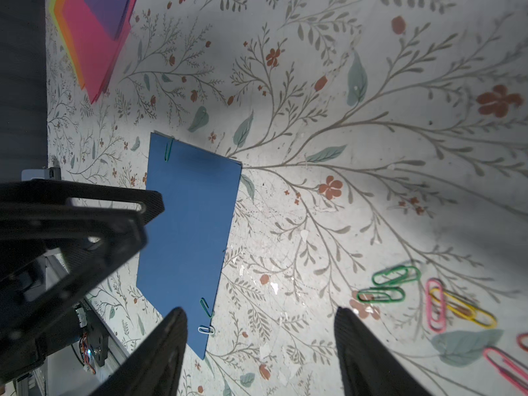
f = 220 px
Give the horizontal offset in the image from the fingertips to the green clip at x=168, y=151. Give it in cm. Round it. Just the number. Count right as positive.
Answer: -11
Checking alignment with the pale clip at x=206, y=330: does the arm go left or right?
Answer: left
In order to align with the teal clip at x=206, y=307, should the arm translate left or right?
Answer: left
